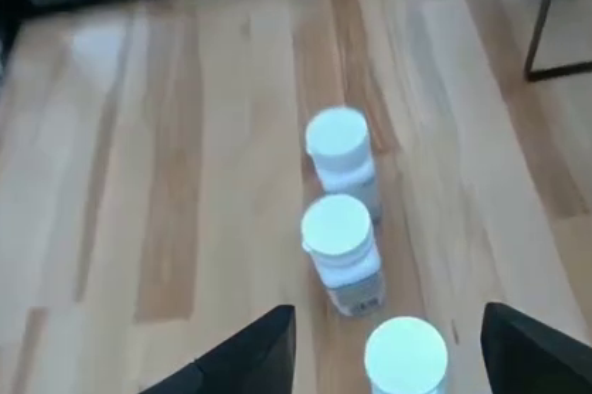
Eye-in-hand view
Does the width of the small white-capped bottle at (337,230) fall short of 0.6 in?
A. No B. Yes
=> A.
in the photo, does the small white-capped bottle at (337,230) have to go down or up to get to the chunky white bottle at (407,347)?
A. up B. down
=> B.
To be horizontally centred in the wrist-camera photo, does the chunky white bottle at (407,347) need to move right or left?
A. right B. left
=> B.
